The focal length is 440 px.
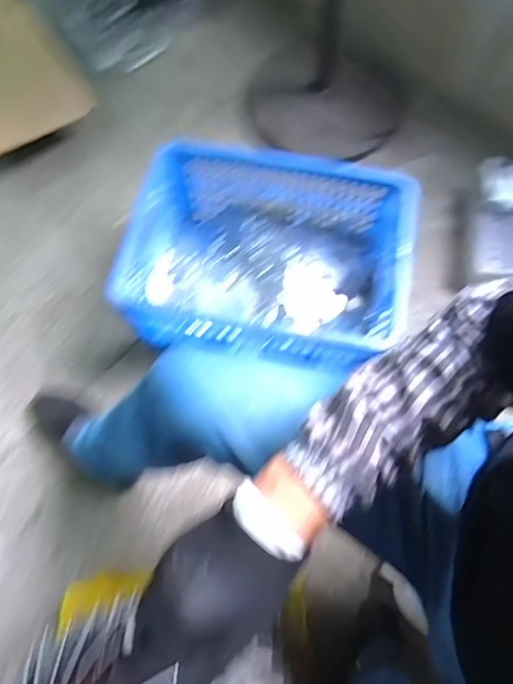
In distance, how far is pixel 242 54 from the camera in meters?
1.085

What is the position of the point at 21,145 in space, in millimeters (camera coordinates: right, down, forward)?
(-525, -438, 976)

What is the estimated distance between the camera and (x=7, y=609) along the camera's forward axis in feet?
2.688

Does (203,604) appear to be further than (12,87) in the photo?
No

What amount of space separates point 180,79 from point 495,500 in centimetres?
119.7

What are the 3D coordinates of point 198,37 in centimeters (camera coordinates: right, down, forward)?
(-14.4, -75.8, 108.7)

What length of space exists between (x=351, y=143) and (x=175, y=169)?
589 millimetres

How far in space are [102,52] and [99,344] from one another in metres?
0.769

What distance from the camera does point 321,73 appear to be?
104.6 cm

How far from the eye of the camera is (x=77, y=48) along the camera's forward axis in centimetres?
111.4

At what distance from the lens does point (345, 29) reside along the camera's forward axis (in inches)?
37.39

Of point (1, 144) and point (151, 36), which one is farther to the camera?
point (151, 36)

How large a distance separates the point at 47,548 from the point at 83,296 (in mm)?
569

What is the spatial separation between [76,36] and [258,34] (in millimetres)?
461

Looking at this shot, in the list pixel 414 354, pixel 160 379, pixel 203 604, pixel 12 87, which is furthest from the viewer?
pixel 12 87

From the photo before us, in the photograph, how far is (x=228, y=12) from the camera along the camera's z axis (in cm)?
103.6

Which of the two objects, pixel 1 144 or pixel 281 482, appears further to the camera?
pixel 1 144

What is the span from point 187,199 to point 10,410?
0.573 metres

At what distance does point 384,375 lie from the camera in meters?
0.364

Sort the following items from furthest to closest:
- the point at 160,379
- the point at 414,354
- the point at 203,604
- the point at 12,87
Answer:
the point at 12,87 > the point at 160,379 > the point at 414,354 > the point at 203,604

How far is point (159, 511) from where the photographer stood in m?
0.866

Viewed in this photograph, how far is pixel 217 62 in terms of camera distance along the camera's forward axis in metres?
1.112

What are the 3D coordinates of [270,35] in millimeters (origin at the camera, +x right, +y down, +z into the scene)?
(34, -721, 1028)
